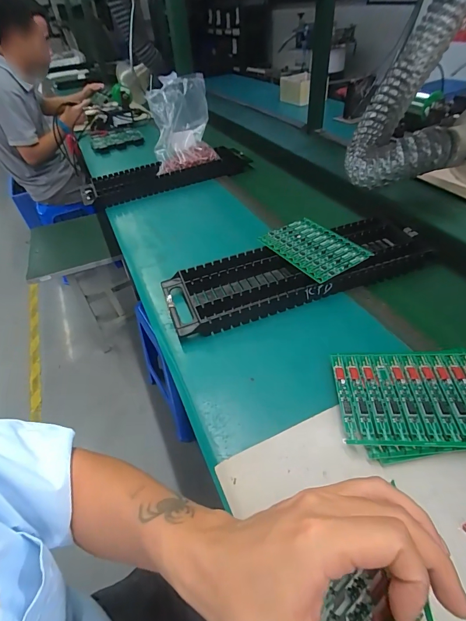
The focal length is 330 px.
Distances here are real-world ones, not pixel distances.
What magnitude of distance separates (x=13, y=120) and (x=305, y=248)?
4.470 ft

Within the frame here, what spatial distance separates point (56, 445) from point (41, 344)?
1466mm

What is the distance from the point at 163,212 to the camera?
82.1cm

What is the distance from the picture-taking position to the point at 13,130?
1.331 m

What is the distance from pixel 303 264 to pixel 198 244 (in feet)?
0.814

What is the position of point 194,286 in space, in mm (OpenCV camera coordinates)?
(-64, -39, 557)

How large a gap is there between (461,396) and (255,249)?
373 mm

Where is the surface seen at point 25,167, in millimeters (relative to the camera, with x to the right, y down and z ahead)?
(-898, -620, 1451)

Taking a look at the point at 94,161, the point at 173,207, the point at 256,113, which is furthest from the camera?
the point at 256,113

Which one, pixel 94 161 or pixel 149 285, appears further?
pixel 94 161

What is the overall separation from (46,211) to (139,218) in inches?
44.14

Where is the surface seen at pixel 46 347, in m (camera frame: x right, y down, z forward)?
(-0.882, 0.175, 1.587)

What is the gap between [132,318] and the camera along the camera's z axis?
57.88 inches

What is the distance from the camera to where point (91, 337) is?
1.494 meters

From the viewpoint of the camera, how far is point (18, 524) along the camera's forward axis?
0.856 feet

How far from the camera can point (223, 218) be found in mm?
757

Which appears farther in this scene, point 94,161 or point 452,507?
point 94,161

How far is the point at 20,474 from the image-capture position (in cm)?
27.1

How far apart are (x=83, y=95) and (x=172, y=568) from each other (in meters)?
1.895

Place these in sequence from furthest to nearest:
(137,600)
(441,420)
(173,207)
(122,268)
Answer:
(122,268) > (173,207) > (137,600) > (441,420)

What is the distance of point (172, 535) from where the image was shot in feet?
0.755

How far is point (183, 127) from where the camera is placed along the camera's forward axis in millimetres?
918

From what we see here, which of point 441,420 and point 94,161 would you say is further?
point 94,161
